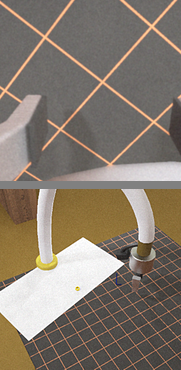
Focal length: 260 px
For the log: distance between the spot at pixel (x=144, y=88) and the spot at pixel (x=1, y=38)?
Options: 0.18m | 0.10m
0.10m
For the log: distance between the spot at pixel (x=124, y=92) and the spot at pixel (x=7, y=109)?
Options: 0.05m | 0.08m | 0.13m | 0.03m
0.08m
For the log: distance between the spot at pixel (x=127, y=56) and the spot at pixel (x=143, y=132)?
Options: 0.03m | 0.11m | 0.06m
0.06m
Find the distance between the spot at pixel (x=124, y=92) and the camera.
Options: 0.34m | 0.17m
0.17m
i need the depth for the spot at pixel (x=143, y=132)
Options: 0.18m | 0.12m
0.18m
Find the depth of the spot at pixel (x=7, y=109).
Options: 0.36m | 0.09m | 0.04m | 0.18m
0.18m
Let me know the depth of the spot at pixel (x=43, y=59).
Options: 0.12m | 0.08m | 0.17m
0.17m
